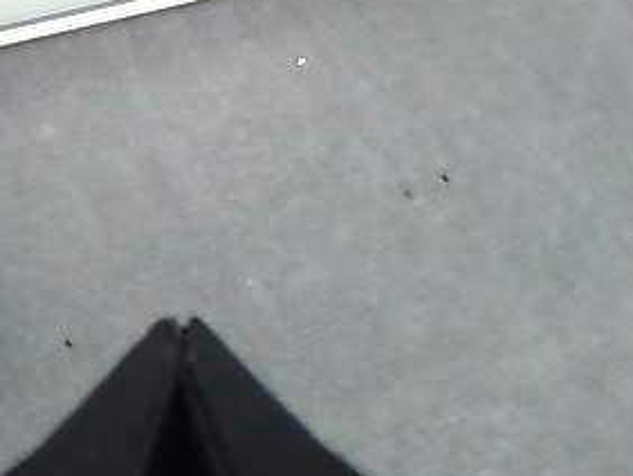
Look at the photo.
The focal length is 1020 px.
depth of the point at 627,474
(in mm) about 505 millimeters
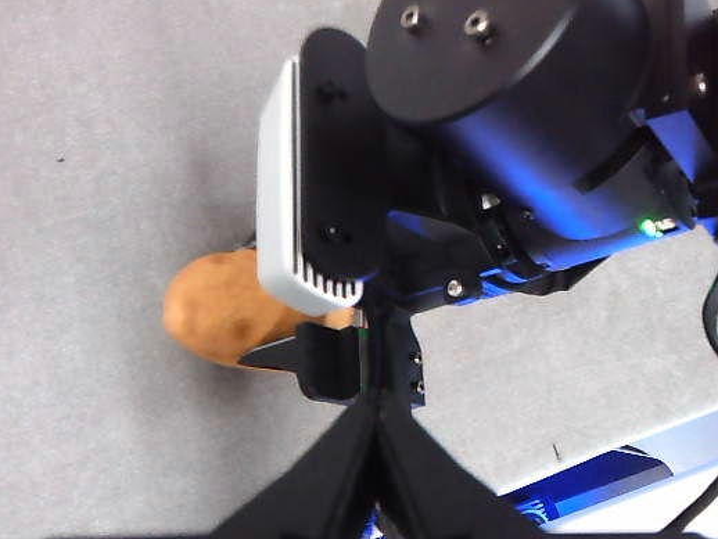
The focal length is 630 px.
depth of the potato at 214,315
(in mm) about 299 millimeters
